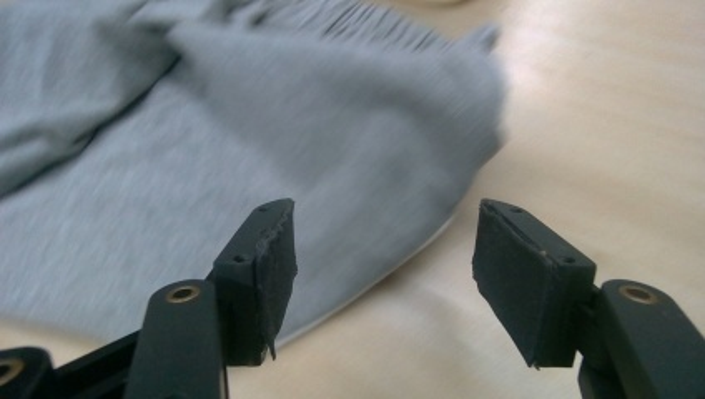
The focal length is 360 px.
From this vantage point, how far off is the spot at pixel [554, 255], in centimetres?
The camera is 7.0 cm from the spot at pixel [554, 255].

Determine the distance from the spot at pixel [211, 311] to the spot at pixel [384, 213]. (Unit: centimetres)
~10.0 cm

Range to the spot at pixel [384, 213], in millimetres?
Its depth is about 153 mm.

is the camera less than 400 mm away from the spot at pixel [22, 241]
yep

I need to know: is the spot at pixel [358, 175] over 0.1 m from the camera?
yep

